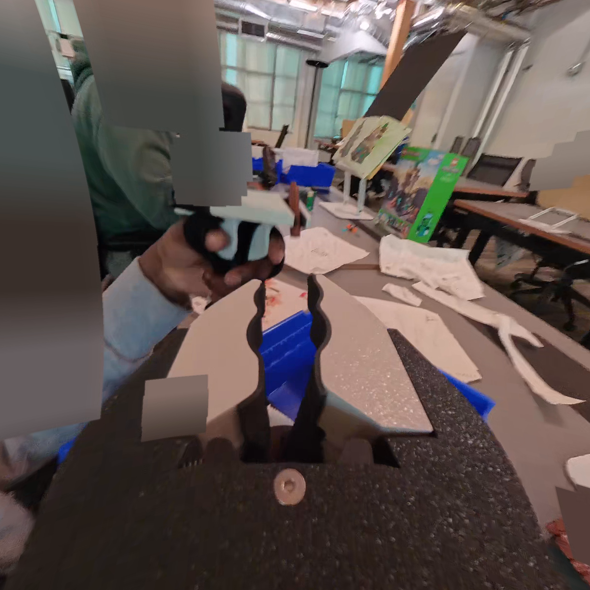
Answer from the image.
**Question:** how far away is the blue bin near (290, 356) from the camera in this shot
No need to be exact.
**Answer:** 339 mm

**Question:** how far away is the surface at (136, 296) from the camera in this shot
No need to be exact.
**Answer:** 239 mm

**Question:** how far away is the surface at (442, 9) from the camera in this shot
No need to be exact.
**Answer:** 3739 mm

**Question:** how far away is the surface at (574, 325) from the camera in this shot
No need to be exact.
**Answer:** 1929 mm

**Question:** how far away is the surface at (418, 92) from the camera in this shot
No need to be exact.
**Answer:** 858 mm

